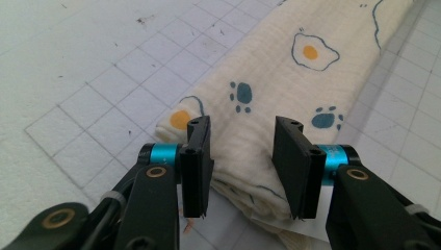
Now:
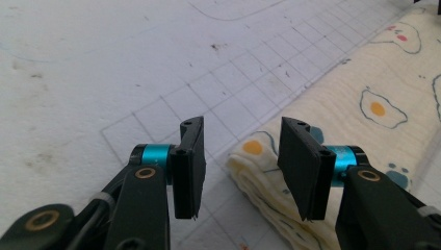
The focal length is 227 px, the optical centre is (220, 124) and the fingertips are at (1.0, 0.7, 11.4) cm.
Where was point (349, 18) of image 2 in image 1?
out of view
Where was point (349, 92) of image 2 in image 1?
[282, 37]
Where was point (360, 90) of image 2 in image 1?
[293, 33]
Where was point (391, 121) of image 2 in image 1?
[323, 63]
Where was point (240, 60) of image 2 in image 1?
[170, 29]
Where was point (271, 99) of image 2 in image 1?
[205, 61]
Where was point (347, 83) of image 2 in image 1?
[280, 27]
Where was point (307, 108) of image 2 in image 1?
[238, 62]
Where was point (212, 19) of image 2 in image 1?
out of view
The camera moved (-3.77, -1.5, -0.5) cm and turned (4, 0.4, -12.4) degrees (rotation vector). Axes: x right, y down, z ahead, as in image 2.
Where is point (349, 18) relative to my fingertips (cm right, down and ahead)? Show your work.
Same point in image 1: out of view, so can't triangulate
Depth ~ 22.9 cm
Right of the camera ~ 13.2 cm
Down from the camera ~ -10.9 cm
From the fingertips = (right, down, depth) - fingertips = (13.2, -10.9, 22.9) - (1.0, 0.7, 11.4) = (12.2, -11.6, 11.5) cm
If I closed now, would that point be between the fingertips? no
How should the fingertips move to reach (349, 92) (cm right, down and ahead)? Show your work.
Same point in image 1: (282, 37)
Lens distortion: small
With the camera's turn undone = (282, 37) rotated by (-4, -0.4, 12.4) degrees = (294, 69)
Disparity in x = 294 - 349 = -55 px
Pixels from centre = 294 - 220 = 74 px
Depth = (focal length * move right - pixels from centre * move ahead) / disparity = (227 * (-3.77) - 74 * (-0.5)) / (-55) = (-855.79 - (-37)) / (-55) = -818.79 / (-55) = 14.9 cm
Right of the camera ~ 8.6 cm
Down from the camera ~ -2.2 cm
From the fingertips = (right, down, depth) - fingertips = (8.6, -2.2, 14.9) - (1.0, 0.7, 11.4) = (7.6, -2.9, 3.5) cm
If I closed now, would that point be between the fingertips? no
